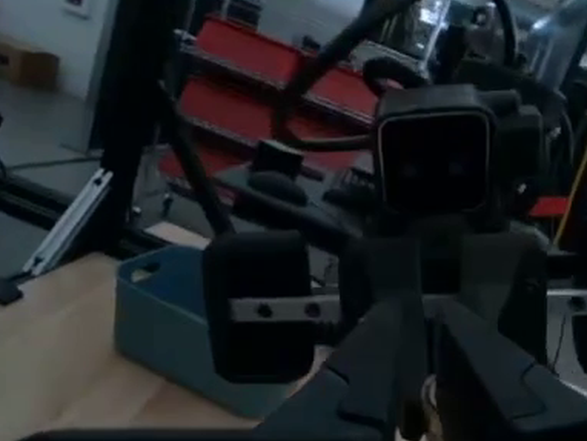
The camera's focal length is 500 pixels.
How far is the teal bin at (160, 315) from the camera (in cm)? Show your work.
Physical span ≈ 18.3 cm
Edge pixels: (131, 260), (235, 414)
Apparent span = sqrt((235 - 131)^2 + (414 - 260)^2) = 186 px
Depth = focal length * physical span / apparent span = 500 * 18.3 / 186 = 49.2 cm
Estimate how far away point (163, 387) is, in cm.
46.0
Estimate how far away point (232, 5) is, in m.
3.74
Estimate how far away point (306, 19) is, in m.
3.82
